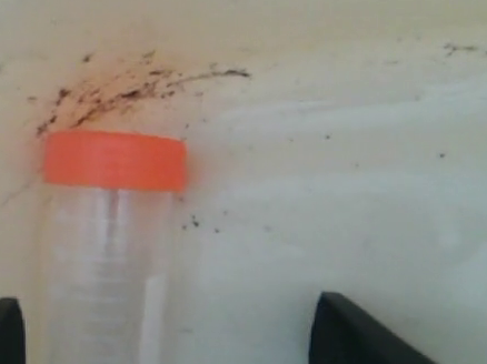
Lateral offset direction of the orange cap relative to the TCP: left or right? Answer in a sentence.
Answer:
The side of the gripper that the orange cap is on is the left.
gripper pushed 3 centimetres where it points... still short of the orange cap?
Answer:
no
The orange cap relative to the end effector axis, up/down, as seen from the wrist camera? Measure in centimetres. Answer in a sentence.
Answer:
In the eye-in-hand camera, the up/down gap between the gripper's aim and the orange cap is 3.6 centimetres up.
